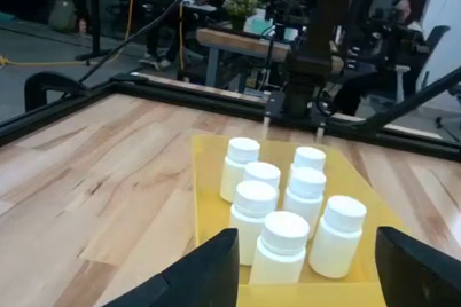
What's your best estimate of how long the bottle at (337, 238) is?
8 centimetres

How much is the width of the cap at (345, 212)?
3 centimetres

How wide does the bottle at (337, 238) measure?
4 centimetres

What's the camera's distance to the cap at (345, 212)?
32 centimetres

